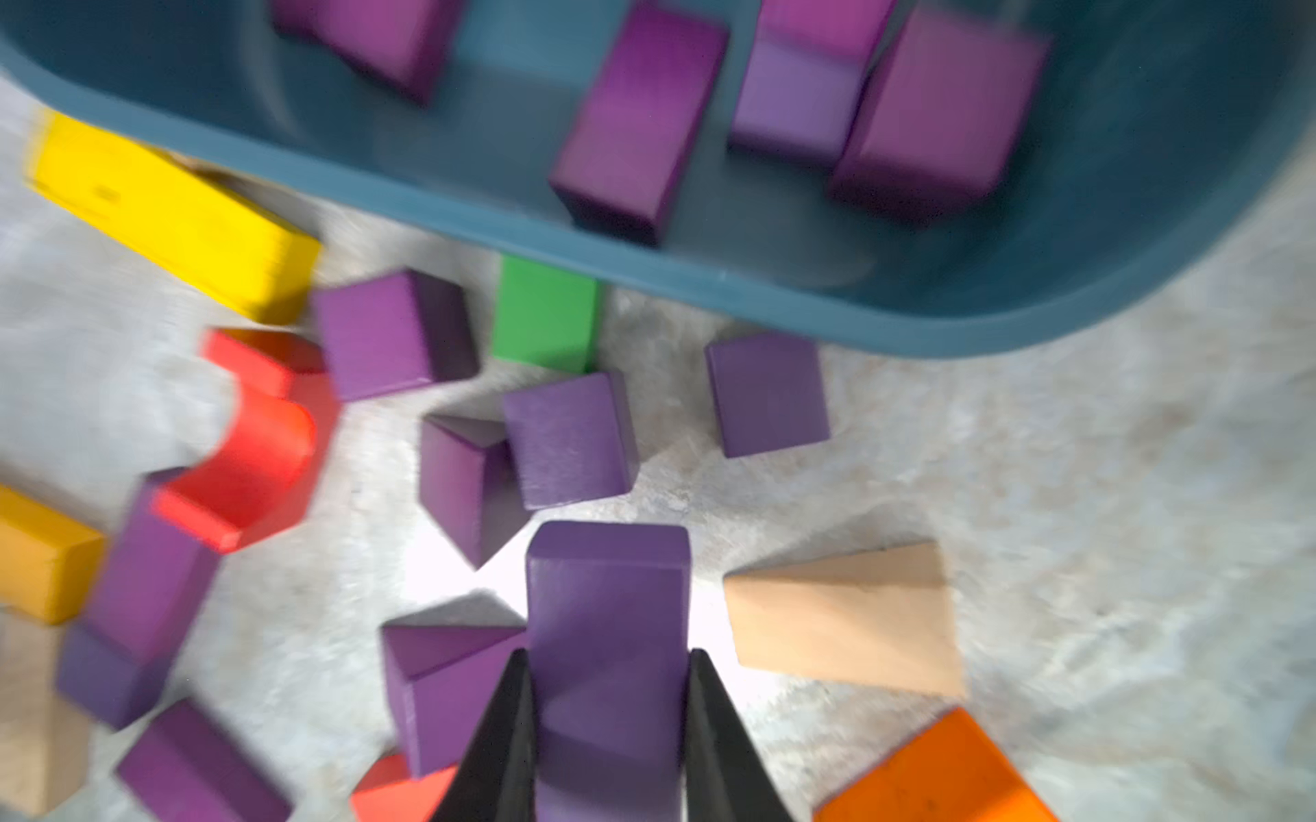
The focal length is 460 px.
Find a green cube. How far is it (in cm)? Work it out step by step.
Location: (545, 318)
Opposite edges: (496, 307), (597, 323)
Span in pixels = √((597 − 496)² + (323 − 307)²) = 102 px
True span ≈ 2.9 cm
Distance from the camera = focal length × true span / span in pixels = 460 × 2.9 / 102 = 13.1 cm
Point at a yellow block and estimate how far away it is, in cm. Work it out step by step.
Location: (208, 235)
Opposite edges: (149, 258), (197, 176)
Span in pixels = √((197 − 149)² + (258 − 176)²) = 95 px
True span ≈ 2.9 cm
Distance from the camera = focal length × true span / span in pixels = 460 × 2.9 / 95 = 14.0 cm
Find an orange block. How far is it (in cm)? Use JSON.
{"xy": [948, 777], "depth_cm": 12.8}
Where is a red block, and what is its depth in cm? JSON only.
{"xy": [240, 498], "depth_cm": 14.0}
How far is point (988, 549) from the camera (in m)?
0.133
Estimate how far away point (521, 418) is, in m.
0.119
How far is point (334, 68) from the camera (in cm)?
14.4
